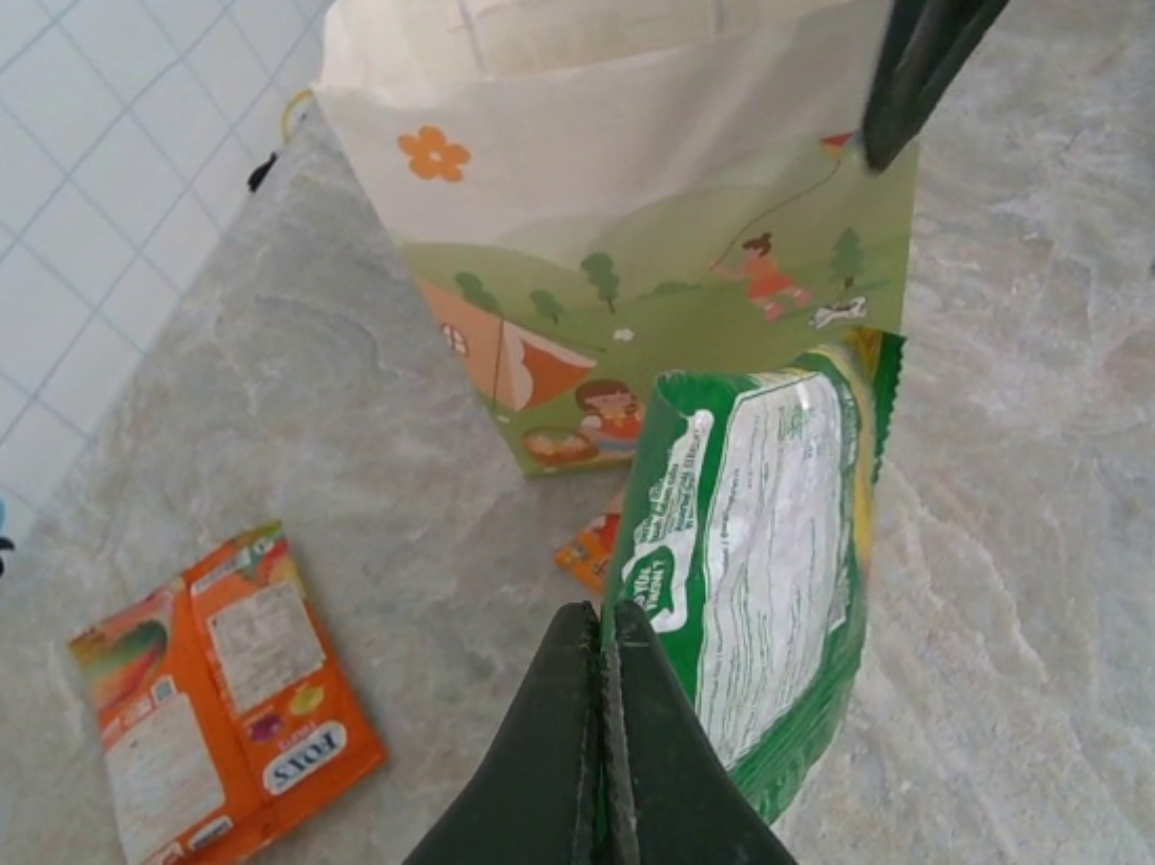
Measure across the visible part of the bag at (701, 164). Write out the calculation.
Real size ≈ 20.3 cm
Endpoints: (351, 164), (914, 164)
Apparent size = 914 - 351 = 563 px
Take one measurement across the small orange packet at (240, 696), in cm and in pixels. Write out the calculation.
Real size ≈ 12.7 cm
Endpoints: (105, 759), (334, 653)
Apparent size = √((334 - 105)² + (759 - 653)²) = 252 px
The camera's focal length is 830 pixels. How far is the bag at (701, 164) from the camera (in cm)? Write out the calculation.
Distance from the camera = focal length × real size / apparent size = 830 × 20.3 / 563 = 29.9 cm
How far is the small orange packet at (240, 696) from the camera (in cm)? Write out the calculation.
Distance from the camera = focal length × real size / apparent size = 830 × 12.7 / 252 = 41.8 cm
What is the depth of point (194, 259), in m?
0.700
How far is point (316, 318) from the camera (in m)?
0.609
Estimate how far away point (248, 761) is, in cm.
41.0
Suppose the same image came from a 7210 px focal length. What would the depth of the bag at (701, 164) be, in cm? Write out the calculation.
Distance from the camera = focal length × real size / apparent size = 7210 × 20.3 / 563 = 260.0 cm
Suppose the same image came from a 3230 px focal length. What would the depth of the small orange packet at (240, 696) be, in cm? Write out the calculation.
Distance from the camera = focal length × real size / apparent size = 3230 × 12.7 / 252 = 162.8 cm
